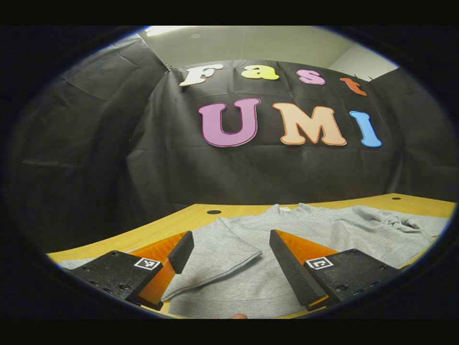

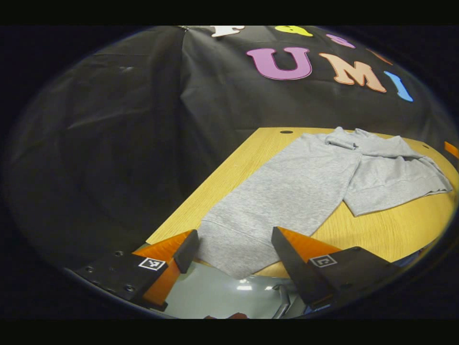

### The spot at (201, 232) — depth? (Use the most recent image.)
17.0 cm

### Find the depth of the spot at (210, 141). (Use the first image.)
67.2 cm

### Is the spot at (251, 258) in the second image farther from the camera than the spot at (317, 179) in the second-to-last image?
no

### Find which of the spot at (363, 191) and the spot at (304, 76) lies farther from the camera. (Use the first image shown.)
the spot at (304, 76)

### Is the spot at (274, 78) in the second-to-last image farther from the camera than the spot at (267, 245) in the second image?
yes

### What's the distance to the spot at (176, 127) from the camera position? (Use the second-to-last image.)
69.9 cm

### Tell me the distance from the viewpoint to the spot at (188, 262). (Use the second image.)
10.6 cm

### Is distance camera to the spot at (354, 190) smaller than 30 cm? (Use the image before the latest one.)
no

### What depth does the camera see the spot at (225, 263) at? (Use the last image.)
13.1 cm

